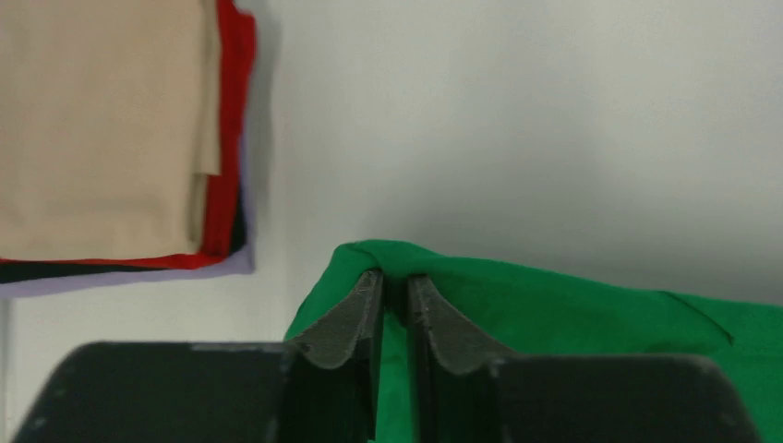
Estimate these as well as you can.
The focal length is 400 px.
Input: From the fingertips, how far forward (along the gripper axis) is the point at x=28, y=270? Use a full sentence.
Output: In the gripper's forward direction, the gap from the tips to the point at x=28, y=270 measures 3.8 in.
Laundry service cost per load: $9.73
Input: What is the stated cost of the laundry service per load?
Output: $9.73 per load
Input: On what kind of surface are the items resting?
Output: The items are resting on a plain white surface.
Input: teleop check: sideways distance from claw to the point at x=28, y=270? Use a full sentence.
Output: The left/right gap between the gripper fingers and the point at x=28, y=270 measures 12.2 in to the left.
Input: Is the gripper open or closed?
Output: The gripper is nearly closed, with its fingertips close together.
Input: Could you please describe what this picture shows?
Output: The picture shows a black gripper at a piece of green fabric on a white surface, with a stack of folded fabric items in beige, red, black and purple at the upper left.
